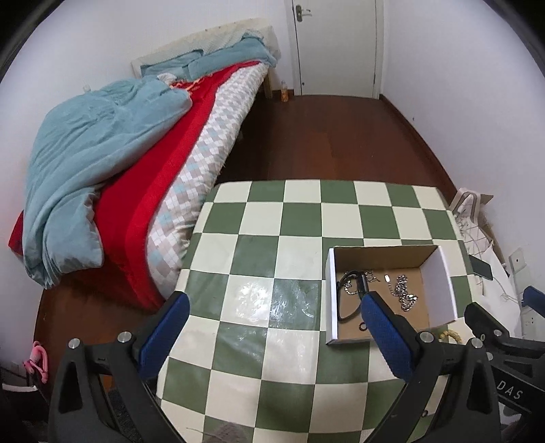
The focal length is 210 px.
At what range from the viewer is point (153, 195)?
0.41 metres

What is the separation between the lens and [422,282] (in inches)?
10.94

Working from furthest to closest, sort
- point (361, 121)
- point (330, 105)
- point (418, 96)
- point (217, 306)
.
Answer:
1. point (330, 105)
2. point (361, 121)
3. point (418, 96)
4. point (217, 306)

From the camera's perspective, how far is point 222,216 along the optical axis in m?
0.41

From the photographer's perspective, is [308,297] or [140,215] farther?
[140,215]

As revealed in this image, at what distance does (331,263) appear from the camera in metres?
0.25

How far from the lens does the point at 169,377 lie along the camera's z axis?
0.773 ft

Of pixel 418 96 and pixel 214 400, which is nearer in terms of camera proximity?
pixel 214 400

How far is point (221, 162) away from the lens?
0.58 m

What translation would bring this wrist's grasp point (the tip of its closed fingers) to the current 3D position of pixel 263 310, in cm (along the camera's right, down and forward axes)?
(-1.6, 8.3, 16.3)

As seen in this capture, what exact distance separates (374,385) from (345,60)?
2.32 m

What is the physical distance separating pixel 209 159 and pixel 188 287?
369 millimetres

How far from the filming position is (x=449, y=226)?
12.94 inches

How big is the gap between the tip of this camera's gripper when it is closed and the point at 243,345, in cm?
19.2

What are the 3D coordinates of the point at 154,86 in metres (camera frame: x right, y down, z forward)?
(-0.495, -0.595, 0.600)

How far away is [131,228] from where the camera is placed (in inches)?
14.00

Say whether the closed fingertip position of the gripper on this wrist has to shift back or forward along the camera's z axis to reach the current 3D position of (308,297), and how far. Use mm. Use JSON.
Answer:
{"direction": "forward", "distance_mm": 168}

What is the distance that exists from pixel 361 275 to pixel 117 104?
1052 mm

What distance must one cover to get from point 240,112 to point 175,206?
57.5 cm

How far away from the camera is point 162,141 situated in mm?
553

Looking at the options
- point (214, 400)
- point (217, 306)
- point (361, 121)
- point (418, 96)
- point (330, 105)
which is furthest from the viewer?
point (330, 105)

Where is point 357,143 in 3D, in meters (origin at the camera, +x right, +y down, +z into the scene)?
(0.561, -0.594, 1.246)

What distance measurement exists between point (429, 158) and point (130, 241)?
5.335ft

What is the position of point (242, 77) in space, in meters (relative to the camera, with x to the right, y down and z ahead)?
(-0.191, -0.918, 0.993)

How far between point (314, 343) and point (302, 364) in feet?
0.11

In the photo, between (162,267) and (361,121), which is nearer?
(162,267)

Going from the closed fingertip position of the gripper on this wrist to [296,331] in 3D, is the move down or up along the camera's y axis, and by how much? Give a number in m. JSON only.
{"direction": "down", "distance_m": 0.107}
